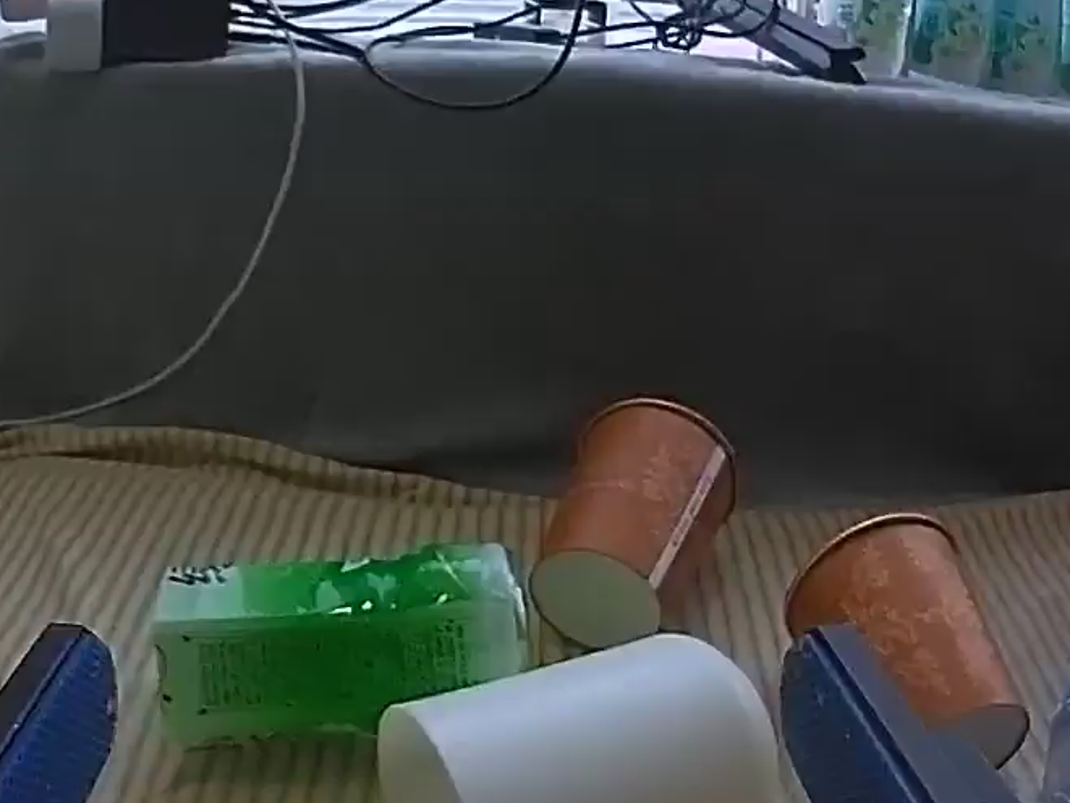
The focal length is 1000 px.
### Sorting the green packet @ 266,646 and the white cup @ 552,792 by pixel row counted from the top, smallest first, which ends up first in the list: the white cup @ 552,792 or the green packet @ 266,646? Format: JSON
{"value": "the green packet"}

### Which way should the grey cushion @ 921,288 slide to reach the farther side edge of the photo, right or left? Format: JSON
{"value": "left"}

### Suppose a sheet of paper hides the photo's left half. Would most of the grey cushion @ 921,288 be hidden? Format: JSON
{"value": "no"}

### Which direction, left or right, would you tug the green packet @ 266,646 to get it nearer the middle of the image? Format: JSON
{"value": "right"}

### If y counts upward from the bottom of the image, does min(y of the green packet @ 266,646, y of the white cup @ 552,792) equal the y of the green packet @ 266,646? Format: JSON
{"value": "no"}

